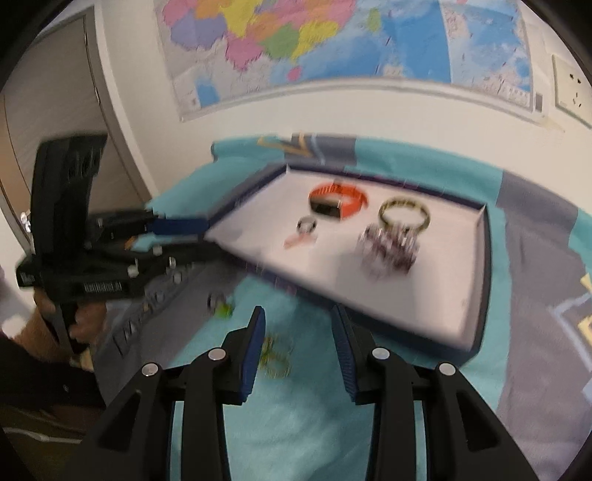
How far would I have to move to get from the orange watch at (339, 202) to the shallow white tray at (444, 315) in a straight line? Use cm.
16.0
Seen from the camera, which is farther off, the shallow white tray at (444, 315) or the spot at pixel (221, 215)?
spot at pixel (221, 215)
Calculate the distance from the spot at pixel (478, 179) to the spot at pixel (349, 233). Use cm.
23.7
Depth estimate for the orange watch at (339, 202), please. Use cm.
24.4
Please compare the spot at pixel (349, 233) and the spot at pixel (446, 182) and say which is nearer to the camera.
spot at pixel (349, 233)
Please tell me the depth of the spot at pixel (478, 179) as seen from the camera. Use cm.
24.7
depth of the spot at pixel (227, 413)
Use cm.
13.3
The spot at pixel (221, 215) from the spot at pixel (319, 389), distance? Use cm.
23.2
